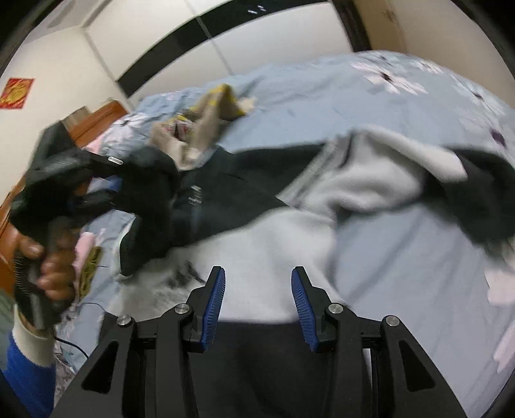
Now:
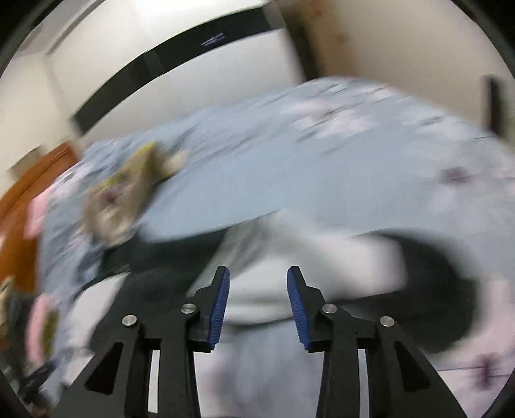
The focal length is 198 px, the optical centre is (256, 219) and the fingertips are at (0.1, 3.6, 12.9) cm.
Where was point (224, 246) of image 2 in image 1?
[320, 153]
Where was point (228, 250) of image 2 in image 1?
[320, 159]
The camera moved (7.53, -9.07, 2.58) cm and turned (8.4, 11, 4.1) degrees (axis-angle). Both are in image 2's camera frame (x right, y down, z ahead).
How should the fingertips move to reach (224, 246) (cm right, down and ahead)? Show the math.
Match in image 1: (320, 153)
Lens distortion: too large to triangulate
Depth by eye ≈ 25.6 cm
Right of the camera = (x − centre x) × depth ÷ focal length = (224 − 256) × 25.6 ÷ 198 = -4.1 cm
Down from the camera = (y − centre y) × depth ÷ focal length = (246 − 219) × 25.6 ÷ 198 = 3.5 cm
Offset = (right, down, depth) − fingertips = (-4.1, 3.5, 25.6) − (0.1, 3.6, 12.9) = (-4.2, -0.1, 12.7) cm
Would the fingertips close on that exact spot? no
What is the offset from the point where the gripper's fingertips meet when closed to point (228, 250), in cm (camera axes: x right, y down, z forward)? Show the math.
Match in image 1: (320, 159)
Lens distortion: too large to triangulate
Depth by eye ≈ 25.0 cm
Right of the camera ≈ -3.7 cm
Down from the camera ≈ 4.0 cm
Offset = (right, down, depth) − fingertips = (-3.7, 4.0, 25.0) − (0.1, 3.6, 12.9) = (-3.8, 0.4, 12.1) cm
Would the fingertips close on that exact spot? no
